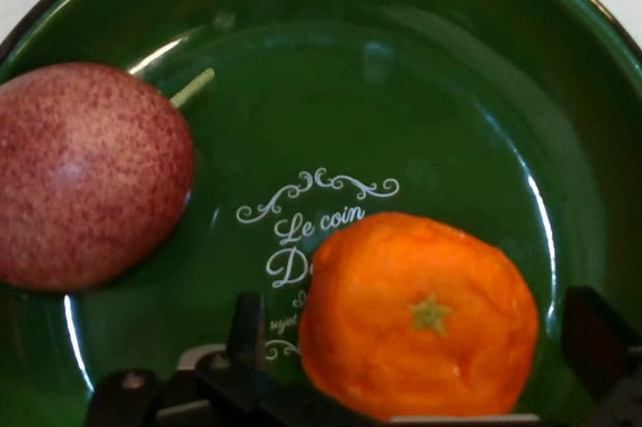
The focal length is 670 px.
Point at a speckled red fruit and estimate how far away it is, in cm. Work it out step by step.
Position in the image: (62, 177)
Opposite edges: (7, 81), (127, 268)
Apparent size = sqrt((127 - 7)^2 + (268 - 81)^2) = 222 px
Actual size: about 5.8 cm
Depth = focal length * actual size / apparent size = 670 * 5.8 / 222 = 17.5 cm
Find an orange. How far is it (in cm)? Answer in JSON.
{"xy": [420, 311], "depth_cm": 16.9}
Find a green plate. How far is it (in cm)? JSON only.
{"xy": [431, 70], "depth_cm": 22.7}
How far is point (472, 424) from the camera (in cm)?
10.6
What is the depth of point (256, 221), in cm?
22.1
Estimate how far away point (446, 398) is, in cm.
16.7
